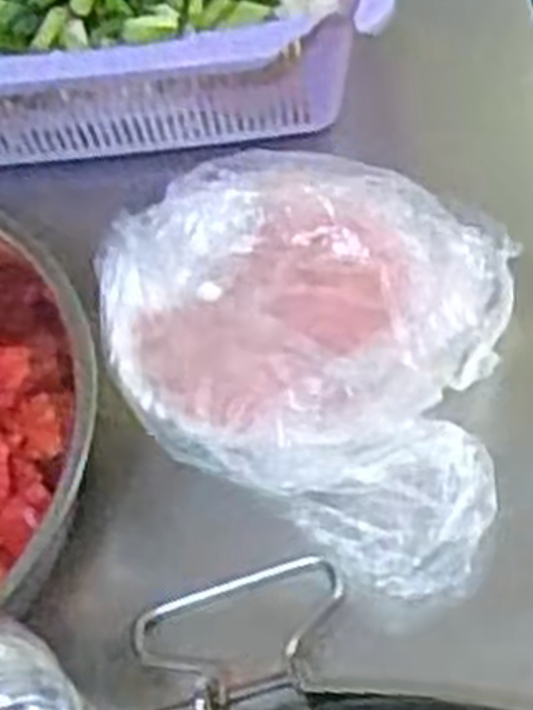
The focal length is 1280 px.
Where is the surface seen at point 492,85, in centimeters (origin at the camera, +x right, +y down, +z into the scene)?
(20.7, -24.7, 115.0)

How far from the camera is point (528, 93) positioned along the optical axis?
3.801 ft

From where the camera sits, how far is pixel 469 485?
21.18 inches

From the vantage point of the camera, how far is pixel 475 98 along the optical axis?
3.807ft

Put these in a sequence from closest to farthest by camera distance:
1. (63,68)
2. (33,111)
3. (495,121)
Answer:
(63,68), (33,111), (495,121)

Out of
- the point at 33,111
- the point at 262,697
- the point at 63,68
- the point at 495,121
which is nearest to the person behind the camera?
the point at 262,697

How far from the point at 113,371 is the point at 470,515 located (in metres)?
0.166

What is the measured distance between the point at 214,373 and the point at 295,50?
16.7 cm

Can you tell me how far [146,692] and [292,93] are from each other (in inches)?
11.83

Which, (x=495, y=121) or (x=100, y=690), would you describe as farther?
(x=495, y=121)

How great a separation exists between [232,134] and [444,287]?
194mm

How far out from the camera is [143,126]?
665 millimetres

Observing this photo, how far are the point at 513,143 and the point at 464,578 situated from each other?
2.452ft

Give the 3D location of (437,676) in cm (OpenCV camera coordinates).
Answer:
(6.9, 12.9, 51.6)

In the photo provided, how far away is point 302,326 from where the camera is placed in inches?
21.47

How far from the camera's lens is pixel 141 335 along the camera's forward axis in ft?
1.879

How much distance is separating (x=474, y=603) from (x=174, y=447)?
0.138 meters

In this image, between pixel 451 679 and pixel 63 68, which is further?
pixel 63 68

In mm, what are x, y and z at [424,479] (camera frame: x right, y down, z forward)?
(66, 52, 535)

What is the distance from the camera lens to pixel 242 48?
1.969ft

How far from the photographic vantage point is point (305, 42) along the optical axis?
24.06 inches

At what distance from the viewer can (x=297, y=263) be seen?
1.852 ft
